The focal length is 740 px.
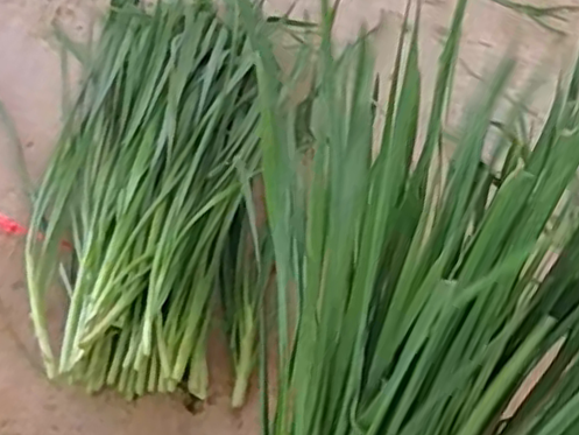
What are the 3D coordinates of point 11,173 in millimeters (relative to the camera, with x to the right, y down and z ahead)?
(-212, -34, 560)

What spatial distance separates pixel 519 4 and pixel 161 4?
351mm

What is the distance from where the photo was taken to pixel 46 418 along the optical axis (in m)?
0.456

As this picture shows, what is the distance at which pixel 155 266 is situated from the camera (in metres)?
0.469

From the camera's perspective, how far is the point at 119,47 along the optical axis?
2.093 ft

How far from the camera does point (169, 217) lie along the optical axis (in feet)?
1.618

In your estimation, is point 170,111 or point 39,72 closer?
point 170,111

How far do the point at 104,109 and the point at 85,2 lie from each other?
0.158 metres

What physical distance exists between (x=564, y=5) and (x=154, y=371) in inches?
21.69

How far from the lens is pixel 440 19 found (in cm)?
71.7

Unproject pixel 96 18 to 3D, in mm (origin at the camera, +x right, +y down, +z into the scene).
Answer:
(-177, -182, 670)

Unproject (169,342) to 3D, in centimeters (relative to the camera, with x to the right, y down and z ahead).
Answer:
(-7.4, 7.7, 45.9)

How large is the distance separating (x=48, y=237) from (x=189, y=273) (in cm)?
10.8

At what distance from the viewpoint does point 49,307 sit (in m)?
0.484

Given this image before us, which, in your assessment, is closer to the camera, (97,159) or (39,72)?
(97,159)

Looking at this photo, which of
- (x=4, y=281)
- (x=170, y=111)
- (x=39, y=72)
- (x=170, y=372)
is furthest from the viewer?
(x=39, y=72)

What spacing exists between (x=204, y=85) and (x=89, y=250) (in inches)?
6.81

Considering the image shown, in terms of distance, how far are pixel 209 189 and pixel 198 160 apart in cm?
2.8

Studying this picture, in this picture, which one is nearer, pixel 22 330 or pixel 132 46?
pixel 22 330

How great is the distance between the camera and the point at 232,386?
18.77 inches

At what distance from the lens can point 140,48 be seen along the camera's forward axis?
24.93 inches

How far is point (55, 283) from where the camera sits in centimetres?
49.2

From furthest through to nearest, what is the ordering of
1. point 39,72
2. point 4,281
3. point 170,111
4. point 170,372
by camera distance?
point 39,72 > point 170,111 > point 4,281 > point 170,372
